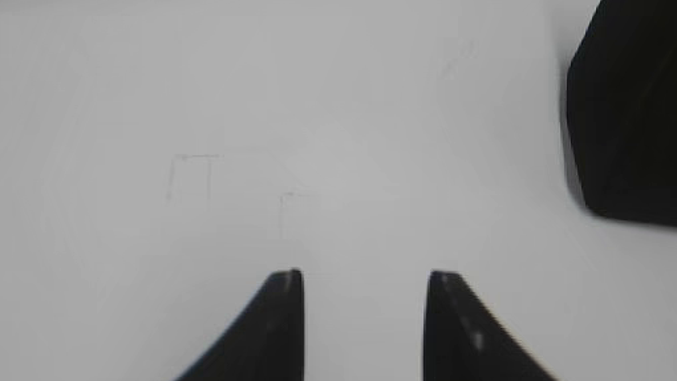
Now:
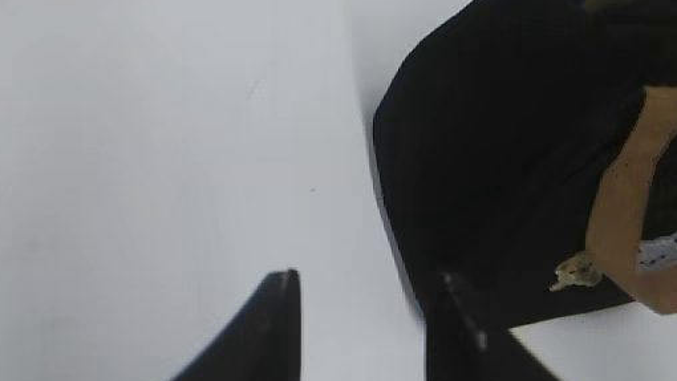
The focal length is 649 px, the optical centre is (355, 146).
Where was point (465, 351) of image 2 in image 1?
on the gripper
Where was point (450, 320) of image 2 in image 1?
on the gripper
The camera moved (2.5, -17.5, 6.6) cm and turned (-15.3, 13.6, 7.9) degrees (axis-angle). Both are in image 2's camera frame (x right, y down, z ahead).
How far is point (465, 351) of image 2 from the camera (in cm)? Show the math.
In image 1: it moves with the camera, so can't triangulate
Depth ≈ 8.9 cm
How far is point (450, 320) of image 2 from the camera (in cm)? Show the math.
In image 1: it moves with the camera, so can't triangulate
Depth ≈ 9.8 cm
